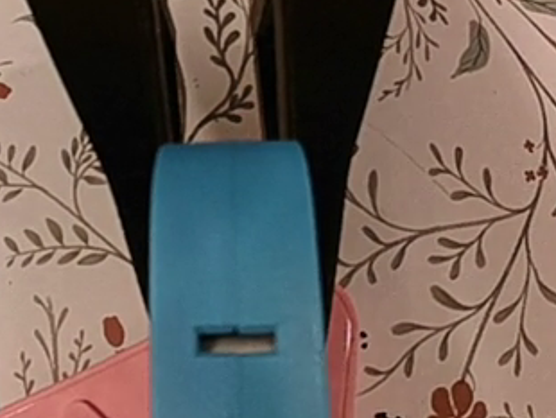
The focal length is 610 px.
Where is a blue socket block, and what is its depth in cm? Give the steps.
Location: (241, 399)
Endpoints: (153, 369), (325, 363)
Apparent span = sqrt((325 - 153)**2 + (369 - 363)**2) = 172 px
Actual span ~ 1.6 cm
Distance = focal length * actual span / apparent span = 610 * 1.6 / 172 = 5.7 cm
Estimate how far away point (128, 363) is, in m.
0.127
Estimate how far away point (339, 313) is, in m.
0.131
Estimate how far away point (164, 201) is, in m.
0.063
